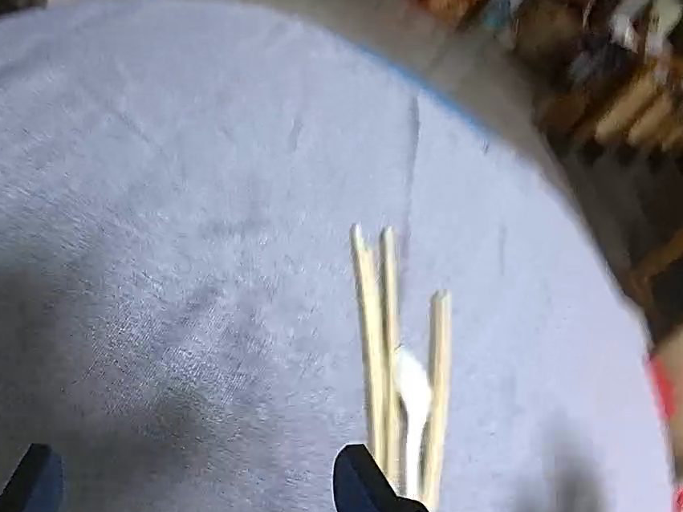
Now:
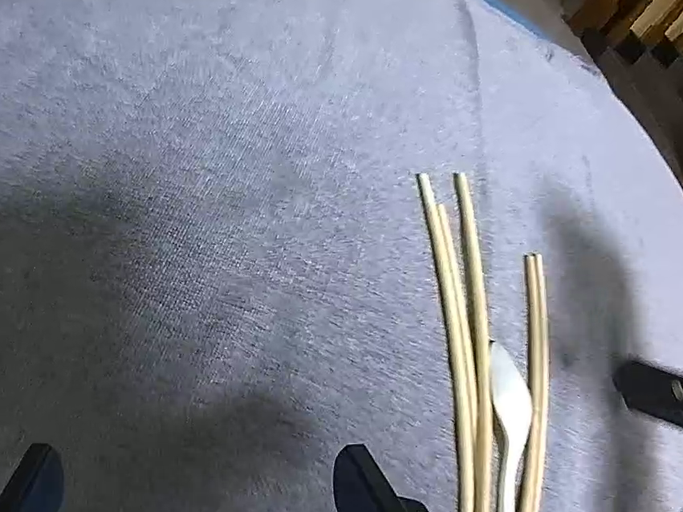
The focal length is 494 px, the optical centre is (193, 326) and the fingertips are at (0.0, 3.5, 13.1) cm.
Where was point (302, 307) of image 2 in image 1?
[258, 304]
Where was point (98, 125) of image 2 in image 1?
[124, 163]
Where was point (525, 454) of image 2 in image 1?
[426, 430]
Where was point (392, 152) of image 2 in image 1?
[336, 208]
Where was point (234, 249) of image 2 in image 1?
[214, 260]
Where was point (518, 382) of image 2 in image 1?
[421, 378]
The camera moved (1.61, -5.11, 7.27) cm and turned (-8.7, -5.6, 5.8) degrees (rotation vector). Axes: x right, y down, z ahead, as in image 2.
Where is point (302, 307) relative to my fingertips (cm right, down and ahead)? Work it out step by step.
Match in image 1: (258, 304)
Lens distortion: small
With the camera's turn undone = (258, 304) rotated by (8.7, 5.6, -5.8) degrees = (303, 217)
Shift in y = 217 - 307 = -90 px
Pixels from centre = 217 - 326 = -109 px
Depth = (focal length × move down - pixels from centre × move ahead) / shift = (494 × (-5.11) - (-109) × 7.27) / (-90) = (-2524.34 - (-792.43)) / (-90) = -1731.91 / (-90) = 19.2 cm
Right of the camera = (x - centre x) × depth / focal length = (302 - 193) × 19.2 / 494 = 4.2 cm
Down from the camera = (y - centre y) × depth / focal length = (307 - 326) × 19.2 / 494 = -0.7 cm
From the fingertips = (right, down, depth) - fingertips = (4.2, -0.7, 19.2) - (0.0, 3.5, 13.1) = (4.2, -4.2, 6.1) cm
Between the fingers? no
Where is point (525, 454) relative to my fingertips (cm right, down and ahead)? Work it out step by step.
Match in image 1: (426, 430)
Lens distortion: too large to triangulate
Estimated depth ≈ 18.4 cm
Right of the camera ≈ 15.2 cm
Down from the camera ≈ 5.9 cm
From the fingertips = (right, down, depth) - fingertips = (15.2, 5.9, 18.4) - (0.0, 3.5, 13.1) = (15.2, 2.4, 5.3) cm
Between the fingers? no
